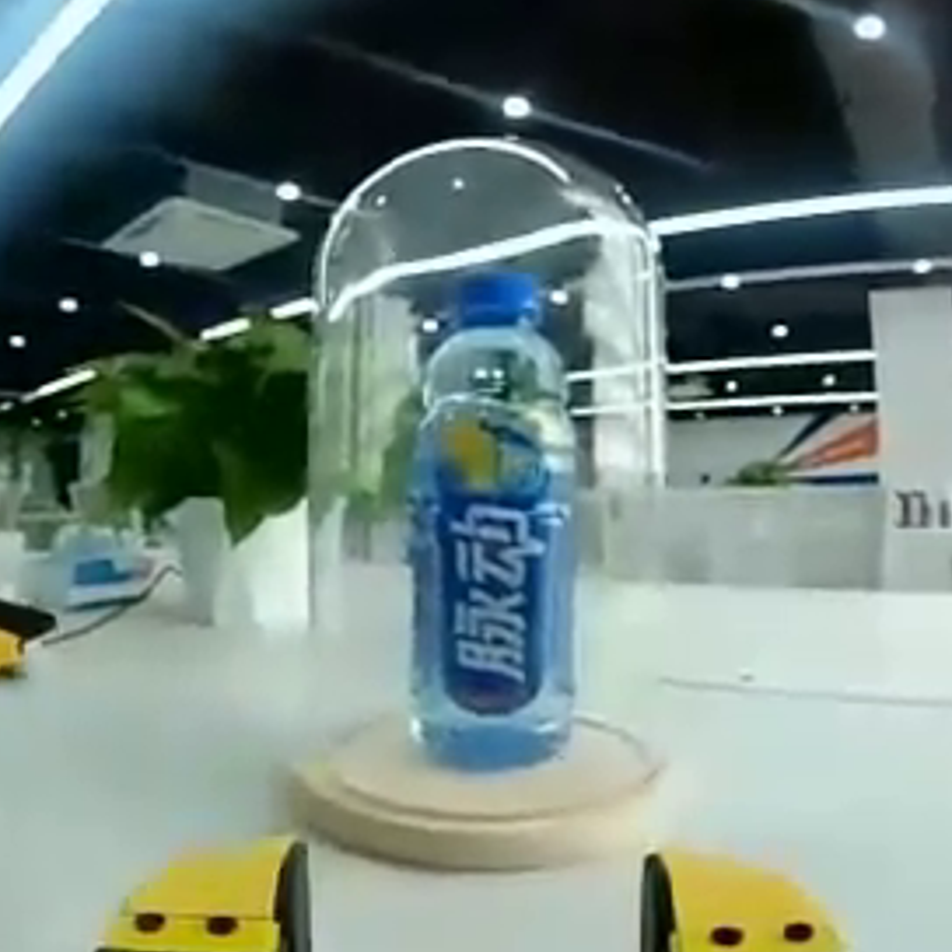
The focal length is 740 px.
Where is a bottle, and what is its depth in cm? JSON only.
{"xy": [491, 484], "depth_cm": 29.0}
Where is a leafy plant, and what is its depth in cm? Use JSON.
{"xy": [211, 414], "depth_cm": 63.4}
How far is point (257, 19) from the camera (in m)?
2.51
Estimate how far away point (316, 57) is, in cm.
280.8
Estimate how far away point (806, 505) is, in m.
1.13
